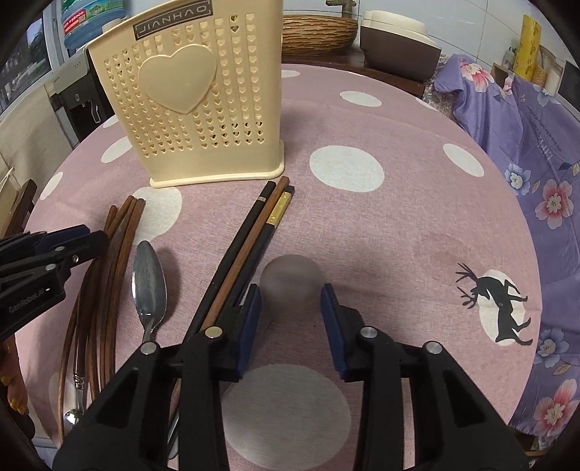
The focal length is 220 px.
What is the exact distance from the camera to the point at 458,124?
0.441m

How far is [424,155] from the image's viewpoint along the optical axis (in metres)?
0.214

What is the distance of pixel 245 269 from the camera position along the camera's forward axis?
5.19 inches

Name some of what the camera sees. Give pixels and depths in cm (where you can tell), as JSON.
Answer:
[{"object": "cream perforated utensil holder", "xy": [202, 105], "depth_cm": 12.4}, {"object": "translucent plastic spoon", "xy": [292, 280], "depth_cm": 13.3}, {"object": "purple floral cloth", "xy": [537, 145]}, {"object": "metal spoon", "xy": [149, 278], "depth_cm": 11.3}]

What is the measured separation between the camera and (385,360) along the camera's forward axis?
60mm

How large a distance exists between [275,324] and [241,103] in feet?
0.460

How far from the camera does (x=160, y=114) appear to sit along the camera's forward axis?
4.89 inches

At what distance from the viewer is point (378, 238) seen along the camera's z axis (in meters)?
0.151

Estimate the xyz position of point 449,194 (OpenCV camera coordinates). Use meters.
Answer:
(0.158, -0.040, 0.179)

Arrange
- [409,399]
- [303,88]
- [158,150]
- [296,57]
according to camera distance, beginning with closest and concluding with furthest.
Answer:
[409,399], [158,150], [303,88], [296,57]

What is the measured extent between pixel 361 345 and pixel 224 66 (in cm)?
15.9

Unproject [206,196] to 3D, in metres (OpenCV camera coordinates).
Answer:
(-0.071, -0.032, 0.175)

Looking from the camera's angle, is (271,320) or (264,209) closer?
(271,320)

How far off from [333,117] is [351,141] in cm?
5.8

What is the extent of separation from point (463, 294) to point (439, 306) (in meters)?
0.028

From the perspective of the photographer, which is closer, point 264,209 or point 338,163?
point 264,209

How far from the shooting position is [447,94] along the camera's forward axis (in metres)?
0.395

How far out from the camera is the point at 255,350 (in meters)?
0.109
